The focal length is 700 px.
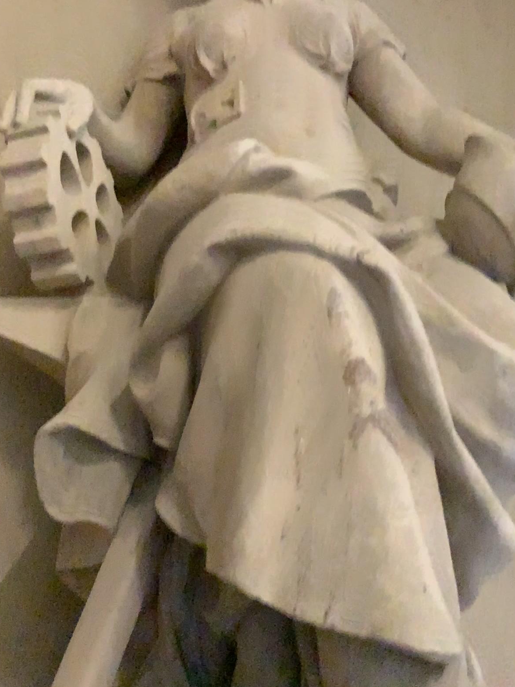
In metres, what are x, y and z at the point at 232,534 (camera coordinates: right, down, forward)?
(-0.04, 0.28, 1.04)

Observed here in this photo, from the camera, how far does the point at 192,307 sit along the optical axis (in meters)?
1.30

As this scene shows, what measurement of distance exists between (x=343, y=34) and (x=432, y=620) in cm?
194

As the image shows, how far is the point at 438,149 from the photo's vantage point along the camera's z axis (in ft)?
6.96

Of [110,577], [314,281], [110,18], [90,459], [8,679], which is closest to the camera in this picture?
[314,281]

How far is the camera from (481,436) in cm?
143

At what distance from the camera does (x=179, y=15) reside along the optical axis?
2.39m

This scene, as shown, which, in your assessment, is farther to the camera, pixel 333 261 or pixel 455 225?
pixel 455 225

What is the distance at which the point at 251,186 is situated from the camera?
1.55 meters

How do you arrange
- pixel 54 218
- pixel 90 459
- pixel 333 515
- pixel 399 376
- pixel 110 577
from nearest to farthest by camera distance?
pixel 333 515
pixel 399 376
pixel 110 577
pixel 90 459
pixel 54 218

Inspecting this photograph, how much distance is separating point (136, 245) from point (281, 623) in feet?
2.89

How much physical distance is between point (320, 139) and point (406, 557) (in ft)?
4.64

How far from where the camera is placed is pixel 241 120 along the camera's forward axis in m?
2.07

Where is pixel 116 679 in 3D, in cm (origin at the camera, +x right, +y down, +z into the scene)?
(-29, 70, 150)

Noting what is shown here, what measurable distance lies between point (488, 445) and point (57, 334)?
105 centimetres

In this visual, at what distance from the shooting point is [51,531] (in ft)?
6.96

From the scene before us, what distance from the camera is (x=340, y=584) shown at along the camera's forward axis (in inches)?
36.6

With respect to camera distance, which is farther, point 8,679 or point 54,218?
point 8,679

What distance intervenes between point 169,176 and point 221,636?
1.00m

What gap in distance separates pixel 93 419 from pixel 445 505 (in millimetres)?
739

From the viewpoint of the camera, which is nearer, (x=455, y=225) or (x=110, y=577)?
(x=110, y=577)

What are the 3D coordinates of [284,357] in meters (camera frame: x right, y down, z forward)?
(0.04, 0.02, 1.09)

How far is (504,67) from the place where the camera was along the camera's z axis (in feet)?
9.92
